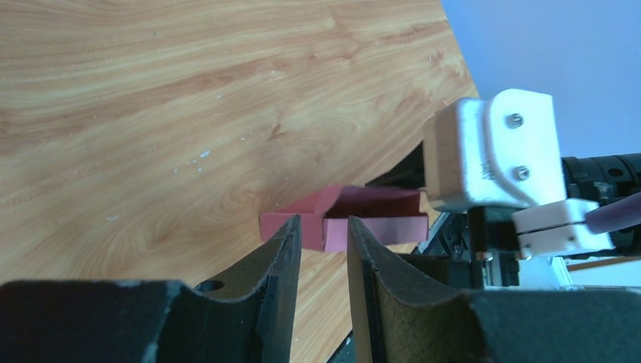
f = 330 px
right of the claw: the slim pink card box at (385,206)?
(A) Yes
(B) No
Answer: (A)
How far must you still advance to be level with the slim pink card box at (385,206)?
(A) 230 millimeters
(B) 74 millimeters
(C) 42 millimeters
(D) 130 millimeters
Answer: (B)
